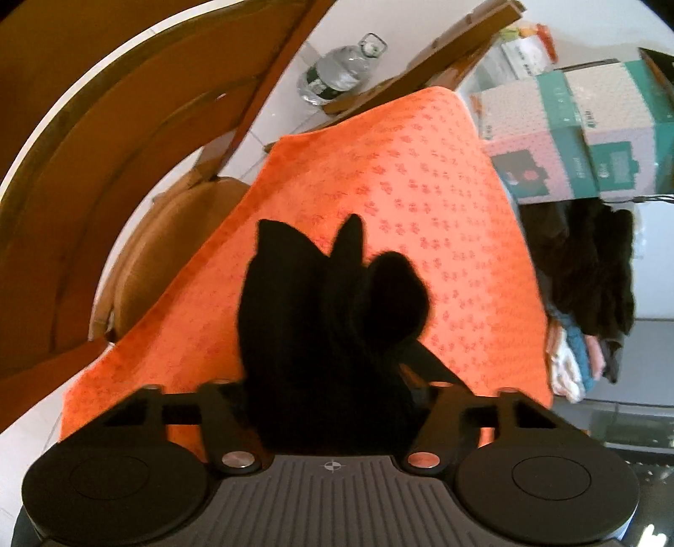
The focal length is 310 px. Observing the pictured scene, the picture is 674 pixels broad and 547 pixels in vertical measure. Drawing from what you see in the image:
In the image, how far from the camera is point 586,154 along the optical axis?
0.285 meters

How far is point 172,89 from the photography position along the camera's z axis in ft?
0.584

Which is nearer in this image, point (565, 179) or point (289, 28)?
point (289, 28)

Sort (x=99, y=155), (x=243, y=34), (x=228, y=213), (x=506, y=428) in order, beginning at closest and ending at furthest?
1. (x=506, y=428)
2. (x=99, y=155)
3. (x=243, y=34)
4. (x=228, y=213)

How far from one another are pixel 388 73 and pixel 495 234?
100.8cm

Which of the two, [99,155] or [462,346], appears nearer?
[99,155]

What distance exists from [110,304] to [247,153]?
2.564ft

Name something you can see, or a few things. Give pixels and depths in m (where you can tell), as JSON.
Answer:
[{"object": "black garment", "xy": [329, 320]}, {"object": "orange cloth", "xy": [405, 177], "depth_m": 0.252}]

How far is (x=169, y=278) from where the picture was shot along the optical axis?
18.00 inches

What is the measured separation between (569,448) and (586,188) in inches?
18.98

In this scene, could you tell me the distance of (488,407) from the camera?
0.259 ft

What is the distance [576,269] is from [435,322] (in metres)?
0.359

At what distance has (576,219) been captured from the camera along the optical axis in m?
0.411

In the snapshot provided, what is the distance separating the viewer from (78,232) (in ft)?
0.575

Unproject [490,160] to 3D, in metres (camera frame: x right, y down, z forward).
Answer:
(0.226, -0.185, 0.383)

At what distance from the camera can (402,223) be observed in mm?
249

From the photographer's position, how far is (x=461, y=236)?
318 mm

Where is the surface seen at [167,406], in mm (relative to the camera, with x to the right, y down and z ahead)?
(-48, 34, 76)
